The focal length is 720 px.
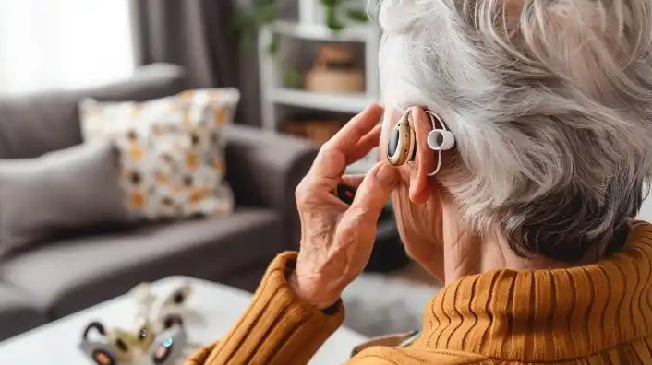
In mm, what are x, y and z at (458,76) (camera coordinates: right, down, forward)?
(125, -101, 685)

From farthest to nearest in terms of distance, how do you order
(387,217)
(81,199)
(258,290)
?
(387,217) > (81,199) > (258,290)

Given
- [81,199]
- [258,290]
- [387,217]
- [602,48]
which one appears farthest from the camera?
[387,217]

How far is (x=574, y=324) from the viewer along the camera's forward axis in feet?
2.20

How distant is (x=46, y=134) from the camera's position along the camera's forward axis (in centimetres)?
251

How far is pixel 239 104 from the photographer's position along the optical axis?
379cm

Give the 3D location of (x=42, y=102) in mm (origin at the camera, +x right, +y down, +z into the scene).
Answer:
(-1000, -281, 2565)

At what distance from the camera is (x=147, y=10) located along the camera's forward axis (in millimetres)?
3354

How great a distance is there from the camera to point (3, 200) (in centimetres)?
220

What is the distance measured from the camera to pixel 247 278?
8.04 ft

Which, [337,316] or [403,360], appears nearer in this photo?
[403,360]

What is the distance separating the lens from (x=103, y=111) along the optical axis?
2.53m

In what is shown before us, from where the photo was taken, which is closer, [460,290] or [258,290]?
[460,290]

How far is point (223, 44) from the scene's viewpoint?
3640 mm

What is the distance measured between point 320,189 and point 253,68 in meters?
2.95

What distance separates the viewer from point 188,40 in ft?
11.5

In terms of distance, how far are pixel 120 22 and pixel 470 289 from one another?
9.50ft

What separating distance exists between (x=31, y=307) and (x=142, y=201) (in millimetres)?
604

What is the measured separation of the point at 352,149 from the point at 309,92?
255 centimetres

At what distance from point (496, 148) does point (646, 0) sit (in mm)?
196

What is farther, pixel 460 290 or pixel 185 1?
pixel 185 1

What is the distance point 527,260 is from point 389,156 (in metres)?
0.18

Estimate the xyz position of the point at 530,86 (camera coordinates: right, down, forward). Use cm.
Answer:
(18, -9, 65)
